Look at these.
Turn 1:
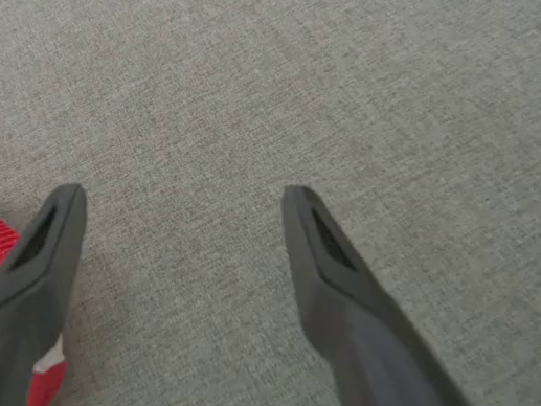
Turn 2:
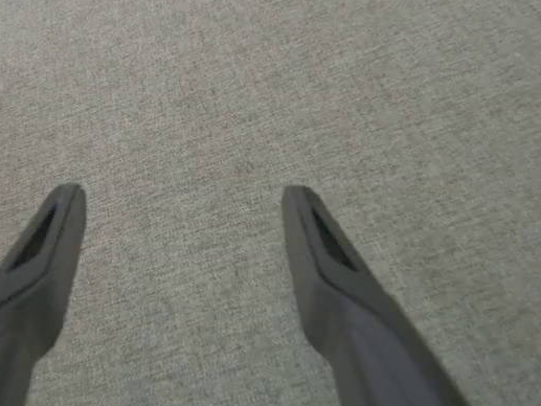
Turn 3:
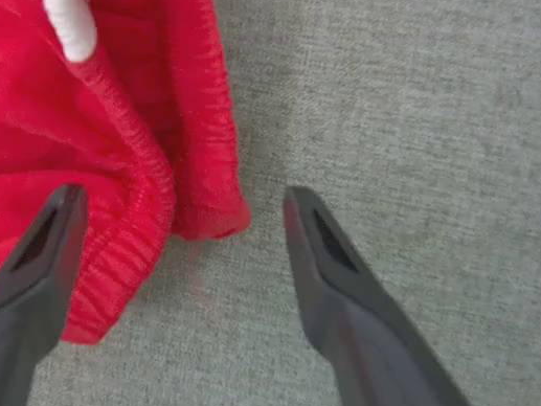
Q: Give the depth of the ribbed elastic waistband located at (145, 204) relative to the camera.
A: 4.9 inches.
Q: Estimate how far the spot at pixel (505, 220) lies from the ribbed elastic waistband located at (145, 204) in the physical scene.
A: 3.6 inches.
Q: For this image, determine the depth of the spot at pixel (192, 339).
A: 5.8 inches.
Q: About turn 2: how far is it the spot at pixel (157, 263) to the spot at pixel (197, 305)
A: 0.8 inches.
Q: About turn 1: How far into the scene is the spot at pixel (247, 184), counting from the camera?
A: 7.2 inches.
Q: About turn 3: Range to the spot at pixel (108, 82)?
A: 3.9 inches.
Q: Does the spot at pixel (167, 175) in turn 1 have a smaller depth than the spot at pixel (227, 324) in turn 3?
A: Nope.
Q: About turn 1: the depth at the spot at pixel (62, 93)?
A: 8.4 inches.
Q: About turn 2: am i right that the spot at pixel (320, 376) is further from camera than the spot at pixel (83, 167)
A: Nope.
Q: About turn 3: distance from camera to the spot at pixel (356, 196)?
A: 5.5 inches.
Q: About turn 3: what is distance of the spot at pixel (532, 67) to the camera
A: 5.4 inches.
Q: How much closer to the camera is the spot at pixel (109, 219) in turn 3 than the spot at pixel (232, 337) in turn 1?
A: 1.5 inches.
